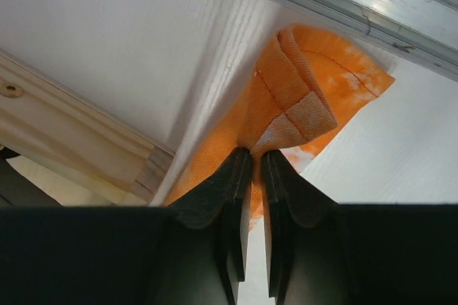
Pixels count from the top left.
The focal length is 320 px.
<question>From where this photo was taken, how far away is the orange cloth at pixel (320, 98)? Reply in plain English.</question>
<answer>The scene depth at the orange cloth is 0.129 metres.</answer>
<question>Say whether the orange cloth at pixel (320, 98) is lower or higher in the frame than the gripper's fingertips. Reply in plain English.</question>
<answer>The orange cloth at pixel (320, 98) is higher in the frame.</answer>
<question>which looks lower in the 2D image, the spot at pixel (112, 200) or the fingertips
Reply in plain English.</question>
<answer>In the 2D image, the spot at pixel (112, 200) appears lower than the fingertips.</answer>
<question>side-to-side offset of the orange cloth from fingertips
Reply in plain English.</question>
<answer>To line the gripper up with the orange cloth, it needs to move 0.028 metres right.</answer>
